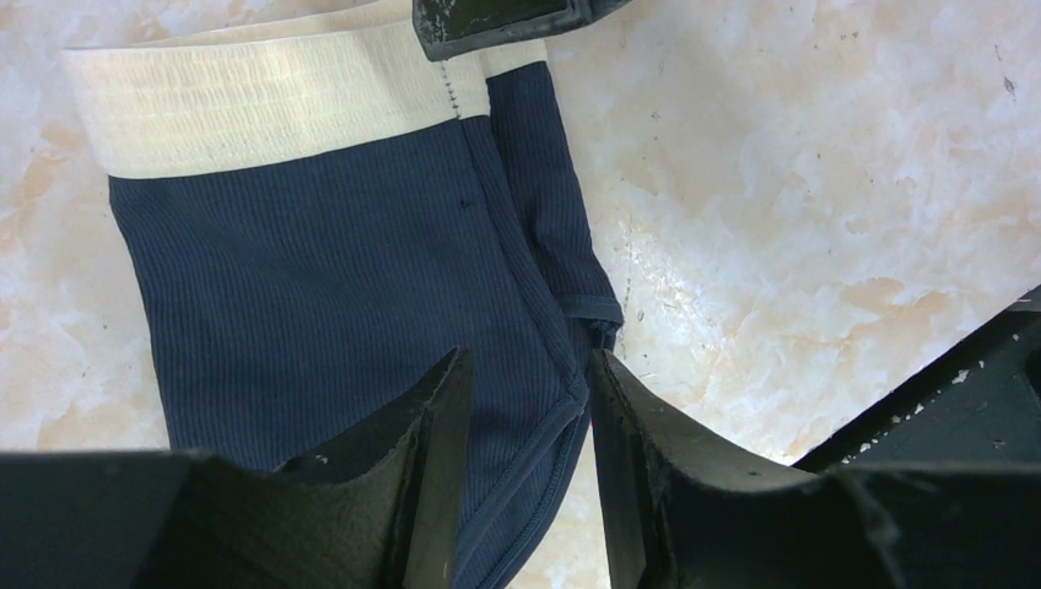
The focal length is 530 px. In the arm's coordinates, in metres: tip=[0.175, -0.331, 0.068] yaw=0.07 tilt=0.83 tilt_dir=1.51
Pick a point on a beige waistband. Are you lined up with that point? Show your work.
Beige waistband: at (258, 95)
Where the gripper would land if lowered straight down: (511, 343)
Gap right in the image ≈ -0.083 m
Gap up in the image ≈ 0.081 m
Image right, in the arm's axes = (cos(yaw), sin(yaw)) = (cos(0.07), sin(0.07)) = (0.998, 0.070)
Image up, in the arm's axes = (-sin(yaw), cos(yaw)) = (-0.070, 0.998)
Move = gap right × image right + gap up × image up = -0.083 × (0.998, 0.070) + 0.081 × (-0.070, 0.998) = (-0.089, 0.075) m
New position = tip + move = (0.175, -0.331) + (-0.089, 0.075) = (0.086, -0.256) m
Length of the move = √((-0.089)² + 0.075²) = 0.116 m
Lined up (within 0.02 m)? 0.116 ≥ 0.02, so no
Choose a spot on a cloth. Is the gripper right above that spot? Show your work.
Cloth: at (349, 209)
Where the gripper would land if lowered straight down: (511, 343)
Gap right in the image ≈ -0.056 m
Gap up in the image ≈ 0.046 m
Image right, in the arm's axes = (cos(yaw), sin(yaw)) = (cos(0.07), sin(0.07)) = (0.998, 0.070)
Image up, in the arm's axes = (-sin(yaw), cos(yaw)) = (-0.070, 0.998)
Move = gap right × image right + gap up × image up = -0.056 × (0.998, 0.070) + 0.046 × (-0.070, 0.998) = (-0.059, 0.042) m
New position = tip + move = (0.175, -0.331) + (-0.059, 0.042) = (0.116, -0.289) m
Length of the move = √((-0.059)² + 0.042²) = 0.072 m
Lined up (within 0.02 m)? 0.072 ≥ 0.02, so no
